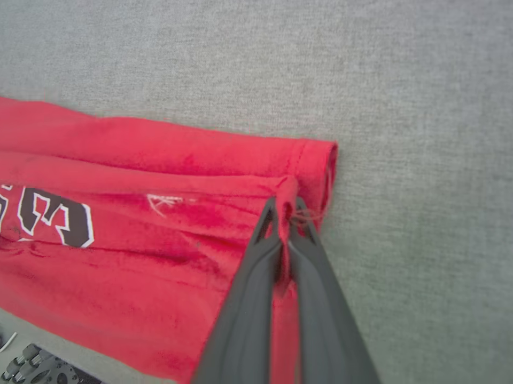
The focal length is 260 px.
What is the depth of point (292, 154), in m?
0.12
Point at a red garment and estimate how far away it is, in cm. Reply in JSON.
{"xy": [146, 192], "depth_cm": 14.7}
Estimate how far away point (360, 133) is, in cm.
12.7
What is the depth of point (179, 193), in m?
0.14
